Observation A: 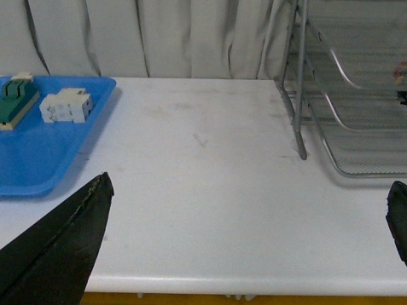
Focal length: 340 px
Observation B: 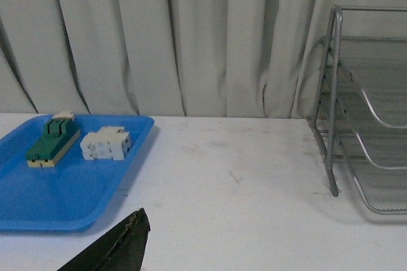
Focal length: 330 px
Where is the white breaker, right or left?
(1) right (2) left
2
